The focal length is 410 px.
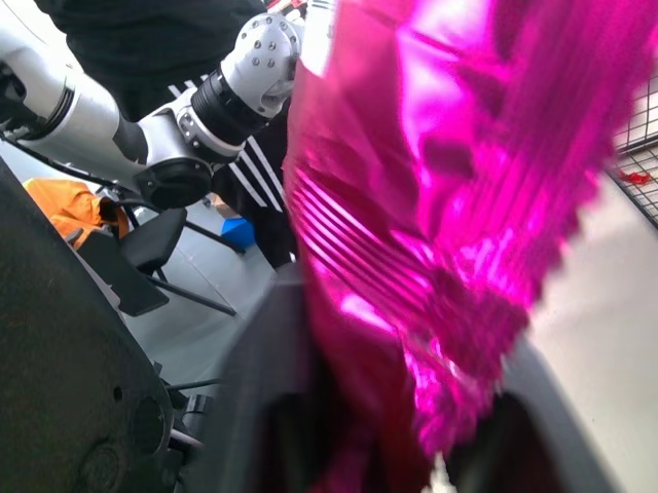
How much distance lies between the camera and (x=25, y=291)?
0.557 ft

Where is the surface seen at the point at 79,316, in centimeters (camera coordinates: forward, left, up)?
(19.3, 11.8, -3.5)

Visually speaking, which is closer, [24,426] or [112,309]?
[24,426]

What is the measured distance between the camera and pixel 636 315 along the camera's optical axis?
0.236m

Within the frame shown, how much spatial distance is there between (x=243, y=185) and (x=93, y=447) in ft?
2.253

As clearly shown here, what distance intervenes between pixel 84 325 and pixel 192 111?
202mm

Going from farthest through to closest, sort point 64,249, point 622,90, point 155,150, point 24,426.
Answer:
point 155,150
point 64,249
point 24,426
point 622,90

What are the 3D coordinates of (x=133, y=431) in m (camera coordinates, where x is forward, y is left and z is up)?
(0.202, 0.097, -0.095)

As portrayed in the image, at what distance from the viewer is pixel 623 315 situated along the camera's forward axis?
0.240 metres

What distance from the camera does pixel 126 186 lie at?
335 mm

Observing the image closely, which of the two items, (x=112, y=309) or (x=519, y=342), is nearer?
(x=519, y=342)

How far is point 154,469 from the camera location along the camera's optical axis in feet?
0.679

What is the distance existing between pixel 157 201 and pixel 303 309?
316 millimetres

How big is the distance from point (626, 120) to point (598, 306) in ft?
0.825

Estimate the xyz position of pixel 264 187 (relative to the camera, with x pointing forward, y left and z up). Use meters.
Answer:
(0.826, 0.122, 0.116)

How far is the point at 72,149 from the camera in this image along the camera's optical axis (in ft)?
0.943

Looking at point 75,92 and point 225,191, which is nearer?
point 75,92

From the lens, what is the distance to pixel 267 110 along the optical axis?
1.054ft

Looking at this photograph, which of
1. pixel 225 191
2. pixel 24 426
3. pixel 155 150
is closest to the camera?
pixel 24 426

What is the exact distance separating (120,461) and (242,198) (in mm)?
697

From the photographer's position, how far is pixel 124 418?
0.201m

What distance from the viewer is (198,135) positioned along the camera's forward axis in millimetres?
336

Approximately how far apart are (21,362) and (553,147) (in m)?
0.196
